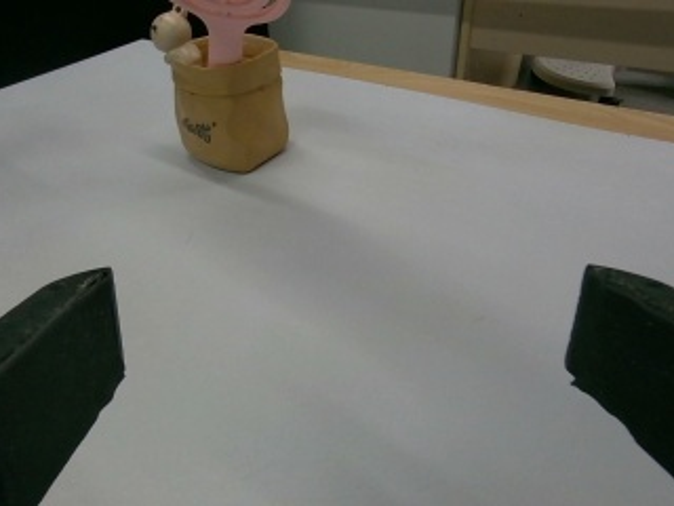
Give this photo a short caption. Tan holder beyond an open gripper
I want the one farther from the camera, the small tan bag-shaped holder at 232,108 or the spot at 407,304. small tan bag-shaped holder at 232,108
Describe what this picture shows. Two dark gripper fingers reach over a mostly empty white table, with a tan bag-shaped holder containing a pink object near the far side.
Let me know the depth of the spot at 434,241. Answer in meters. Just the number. 0.260
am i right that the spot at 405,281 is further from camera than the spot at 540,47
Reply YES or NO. NO
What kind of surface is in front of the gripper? It is a plain white tabletop with a light wood-coloured strip along its far edge.
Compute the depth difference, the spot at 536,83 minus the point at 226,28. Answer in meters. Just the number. 1.676
